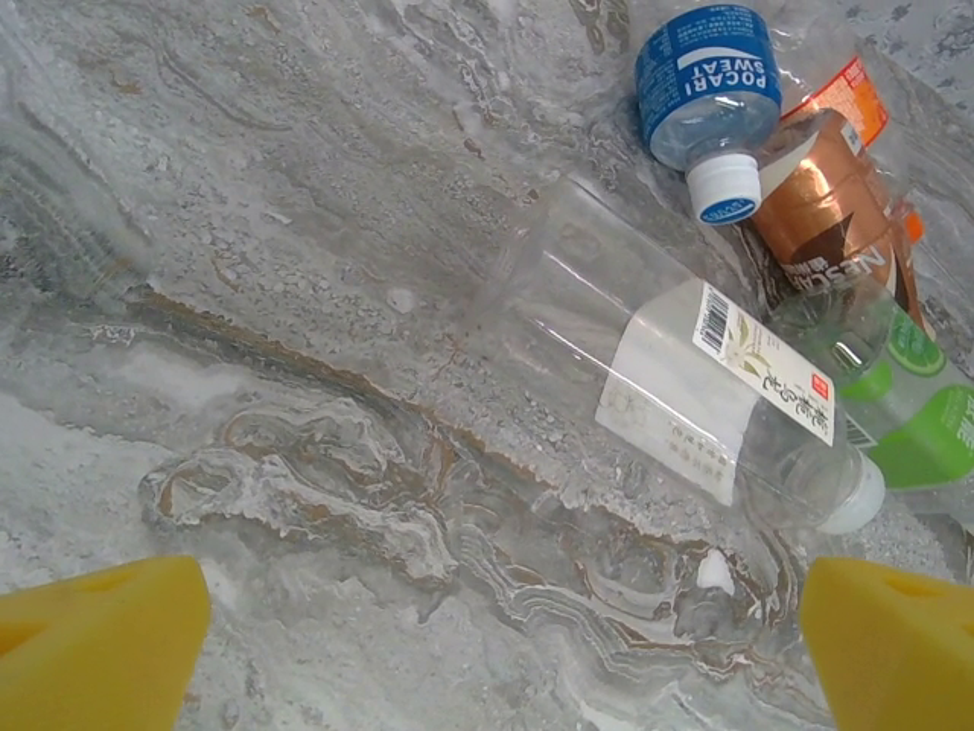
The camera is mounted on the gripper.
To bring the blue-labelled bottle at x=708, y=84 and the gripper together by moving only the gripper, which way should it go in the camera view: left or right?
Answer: Right
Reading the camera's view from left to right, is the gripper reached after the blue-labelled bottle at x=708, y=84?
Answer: No
